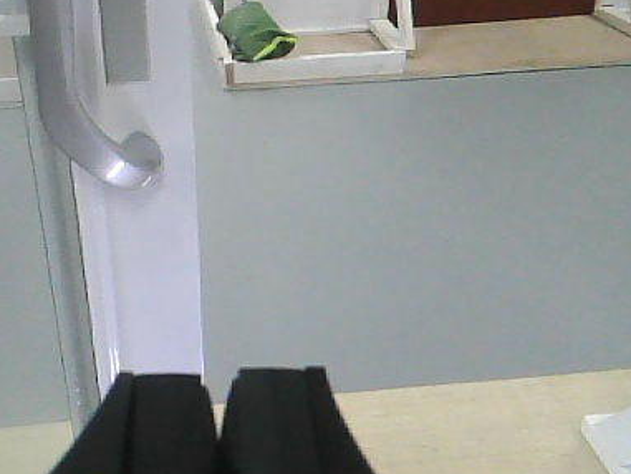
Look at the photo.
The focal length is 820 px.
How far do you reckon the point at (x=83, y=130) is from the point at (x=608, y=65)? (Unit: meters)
Roughly 2.83 m in a straight line.
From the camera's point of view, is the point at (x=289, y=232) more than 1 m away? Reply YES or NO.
YES
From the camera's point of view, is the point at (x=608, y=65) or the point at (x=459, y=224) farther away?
The point at (x=608, y=65) is further away.
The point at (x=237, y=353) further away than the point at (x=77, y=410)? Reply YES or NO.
YES
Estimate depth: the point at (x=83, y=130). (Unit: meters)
Approximately 0.44 m.
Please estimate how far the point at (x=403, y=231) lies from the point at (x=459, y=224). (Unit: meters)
roughly 0.14 m
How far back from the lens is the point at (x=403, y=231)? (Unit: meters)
Looks like 1.98 m.
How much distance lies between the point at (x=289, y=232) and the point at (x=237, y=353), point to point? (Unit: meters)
0.48 m or so.
